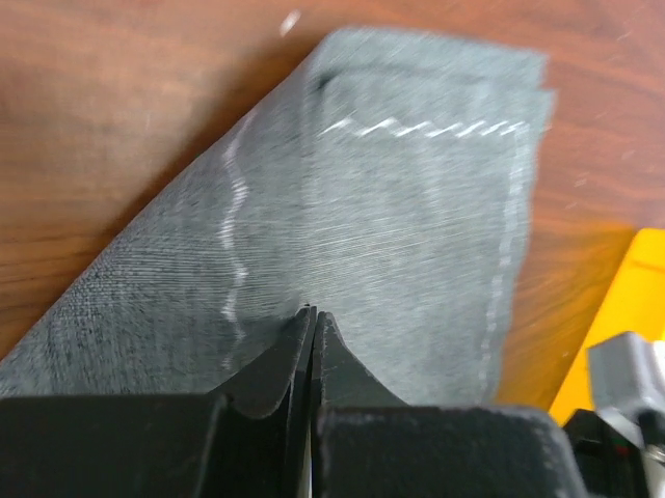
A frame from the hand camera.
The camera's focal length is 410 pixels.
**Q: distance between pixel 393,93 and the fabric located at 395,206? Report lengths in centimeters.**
approximately 4.7 centimeters

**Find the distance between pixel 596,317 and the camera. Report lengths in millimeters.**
approximately 417 millimeters

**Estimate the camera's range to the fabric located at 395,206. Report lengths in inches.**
approximately 7.1 inches

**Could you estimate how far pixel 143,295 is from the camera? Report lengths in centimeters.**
approximately 12.0 centimeters

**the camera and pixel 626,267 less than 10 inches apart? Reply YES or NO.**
NO

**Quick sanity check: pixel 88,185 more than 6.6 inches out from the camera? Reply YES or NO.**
NO

